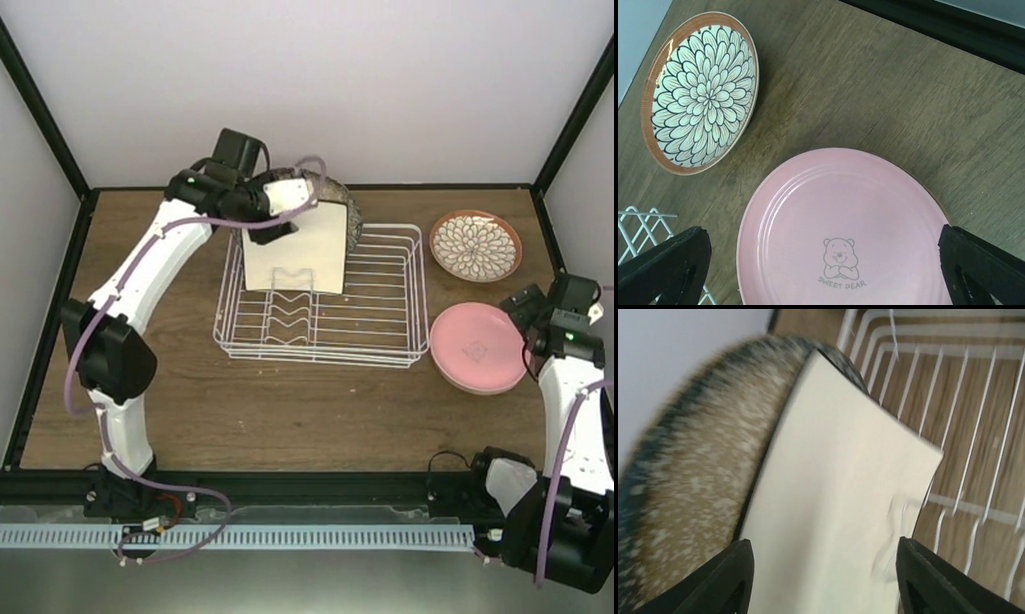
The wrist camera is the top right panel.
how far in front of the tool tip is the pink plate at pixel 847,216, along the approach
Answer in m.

0.109 metres

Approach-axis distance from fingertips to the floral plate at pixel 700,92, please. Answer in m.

0.270 metres

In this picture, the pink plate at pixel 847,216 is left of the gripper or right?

right

